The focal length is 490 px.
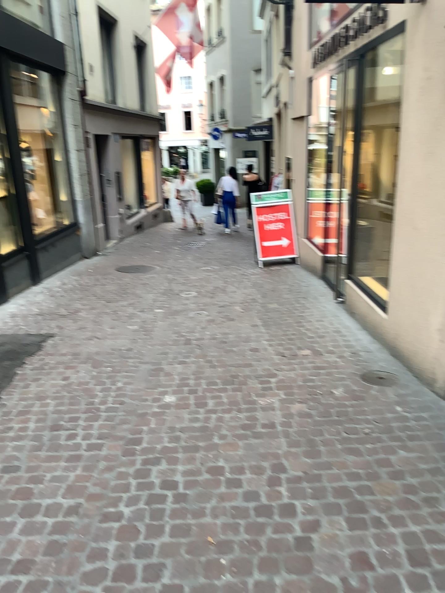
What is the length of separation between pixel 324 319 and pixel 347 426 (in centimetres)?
208

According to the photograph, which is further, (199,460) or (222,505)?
(199,460)

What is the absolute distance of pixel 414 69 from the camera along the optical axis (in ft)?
10.3

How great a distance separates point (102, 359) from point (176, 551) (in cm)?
233

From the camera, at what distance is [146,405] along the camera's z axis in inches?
129

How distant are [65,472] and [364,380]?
2.09 m

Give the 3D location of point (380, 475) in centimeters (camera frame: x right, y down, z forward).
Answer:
(78, 90, 241)

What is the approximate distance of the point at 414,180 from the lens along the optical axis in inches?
131

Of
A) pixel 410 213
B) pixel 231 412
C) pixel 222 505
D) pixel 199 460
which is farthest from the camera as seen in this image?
pixel 410 213

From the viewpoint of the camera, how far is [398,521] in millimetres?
2088

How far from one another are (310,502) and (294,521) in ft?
0.48

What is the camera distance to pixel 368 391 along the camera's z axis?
3.33 meters

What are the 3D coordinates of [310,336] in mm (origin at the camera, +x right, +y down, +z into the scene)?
(808, 417, 4473)

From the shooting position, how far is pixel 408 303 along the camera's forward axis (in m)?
3.50

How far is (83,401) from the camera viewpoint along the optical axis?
3.36m

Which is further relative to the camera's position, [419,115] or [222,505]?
[419,115]

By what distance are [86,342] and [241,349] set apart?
1.44 m

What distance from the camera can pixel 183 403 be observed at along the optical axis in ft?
10.8

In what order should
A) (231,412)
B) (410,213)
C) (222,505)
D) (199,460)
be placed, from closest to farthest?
(222,505), (199,460), (231,412), (410,213)

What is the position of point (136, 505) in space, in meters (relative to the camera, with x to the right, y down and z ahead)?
(-0.39, 1.00, 2.28)

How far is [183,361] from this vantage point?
13.2 ft

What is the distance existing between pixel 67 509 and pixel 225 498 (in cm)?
73
